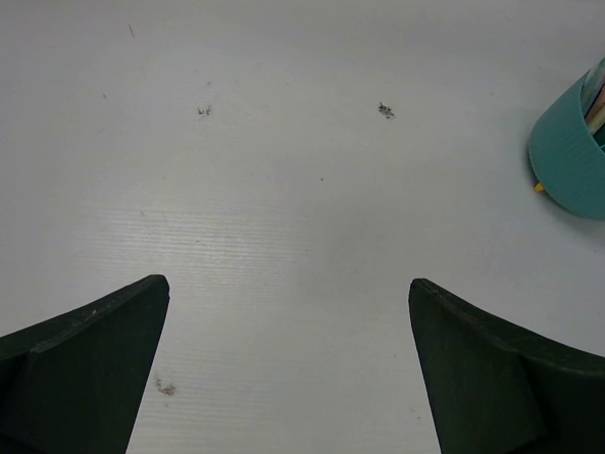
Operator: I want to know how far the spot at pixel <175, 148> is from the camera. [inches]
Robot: 15.8 in.
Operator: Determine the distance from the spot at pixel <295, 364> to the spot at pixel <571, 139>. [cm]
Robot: 32.7 cm.
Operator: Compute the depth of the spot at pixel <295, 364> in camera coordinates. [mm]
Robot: 339 mm.
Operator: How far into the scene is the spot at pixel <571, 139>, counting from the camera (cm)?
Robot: 37.1 cm.
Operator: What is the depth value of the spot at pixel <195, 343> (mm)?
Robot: 336 mm.
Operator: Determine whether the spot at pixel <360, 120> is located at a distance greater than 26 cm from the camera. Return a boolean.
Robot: True
